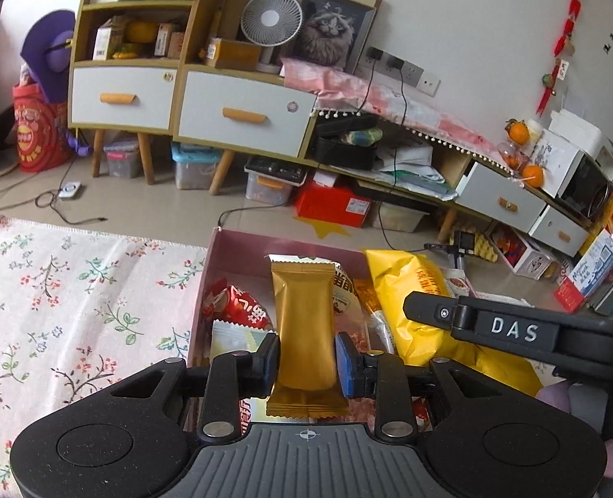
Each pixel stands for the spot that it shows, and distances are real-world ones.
Can you measure the point at (114,225) to the point at (358,214)? Roughly is fine.
=> ~768 mm
Point to a gold wrapper bar, then give the depth in millimetres. Don't guess: give not visible if it isn't shown.
=> (304,323), 151 mm
Does this frame include the red packet? (Y/N)
=> Y
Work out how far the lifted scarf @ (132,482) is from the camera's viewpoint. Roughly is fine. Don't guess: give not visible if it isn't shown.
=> not visible
